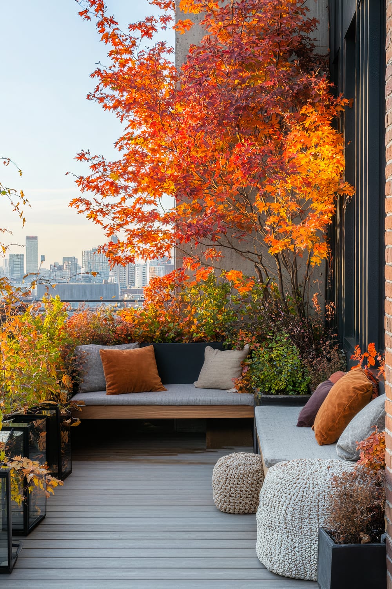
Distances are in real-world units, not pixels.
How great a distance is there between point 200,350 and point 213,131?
2018mm

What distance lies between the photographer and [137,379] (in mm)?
4473

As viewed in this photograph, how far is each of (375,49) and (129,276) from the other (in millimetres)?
3678

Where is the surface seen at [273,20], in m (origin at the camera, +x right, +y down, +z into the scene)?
(0.70, -2.46, 4.60)

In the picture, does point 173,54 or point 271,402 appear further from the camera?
point 173,54

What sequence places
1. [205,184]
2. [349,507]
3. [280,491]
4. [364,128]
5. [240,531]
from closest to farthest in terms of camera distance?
1. [349,507]
2. [280,491]
3. [240,531]
4. [364,128]
5. [205,184]

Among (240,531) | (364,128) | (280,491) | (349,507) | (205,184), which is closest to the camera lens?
(349,507)

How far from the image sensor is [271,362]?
4.26 metres

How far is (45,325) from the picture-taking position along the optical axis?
4.20 meters

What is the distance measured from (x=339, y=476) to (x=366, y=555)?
1.63 ft

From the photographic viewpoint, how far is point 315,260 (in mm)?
4430

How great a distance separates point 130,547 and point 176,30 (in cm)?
510

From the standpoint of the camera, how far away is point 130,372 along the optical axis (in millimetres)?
4461

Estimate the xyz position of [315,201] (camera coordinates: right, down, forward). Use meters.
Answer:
(0.99, -0.77, 4.26)

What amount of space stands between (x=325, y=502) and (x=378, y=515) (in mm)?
299

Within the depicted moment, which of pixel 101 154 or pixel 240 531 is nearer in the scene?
pixel 240 531

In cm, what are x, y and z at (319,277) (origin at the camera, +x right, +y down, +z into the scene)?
(133, -18, 554)

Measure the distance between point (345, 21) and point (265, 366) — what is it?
116 inches

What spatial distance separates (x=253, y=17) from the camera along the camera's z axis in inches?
183

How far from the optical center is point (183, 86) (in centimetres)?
478

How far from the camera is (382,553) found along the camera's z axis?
1.82 m

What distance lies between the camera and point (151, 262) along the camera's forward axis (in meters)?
5.52

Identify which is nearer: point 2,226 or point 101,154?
point 2,226
